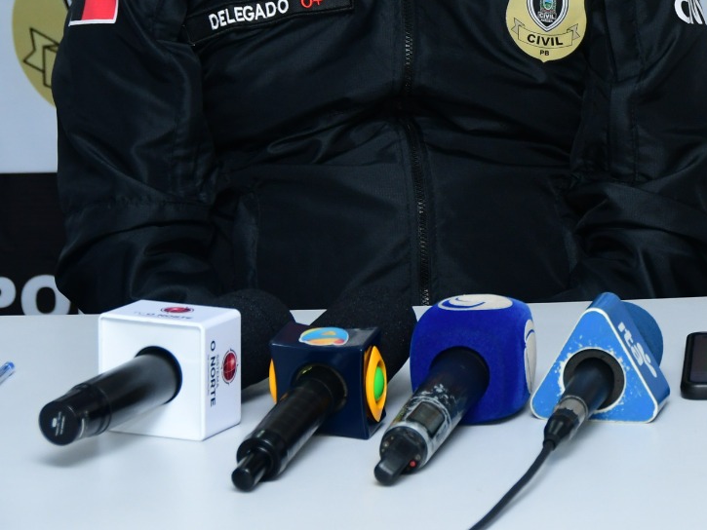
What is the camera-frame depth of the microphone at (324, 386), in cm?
267.8
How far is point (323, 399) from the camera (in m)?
2.65
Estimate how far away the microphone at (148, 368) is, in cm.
270.1
